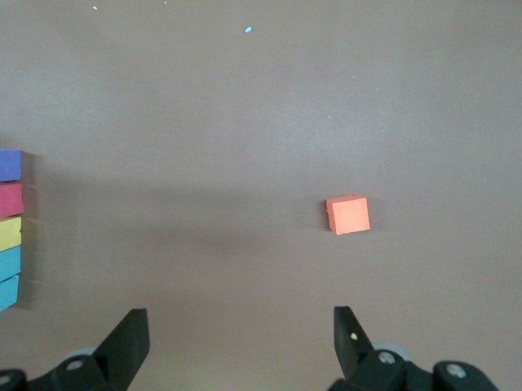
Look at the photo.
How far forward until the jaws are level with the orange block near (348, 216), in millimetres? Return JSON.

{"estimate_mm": 399}

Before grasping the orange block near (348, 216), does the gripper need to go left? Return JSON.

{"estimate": false}

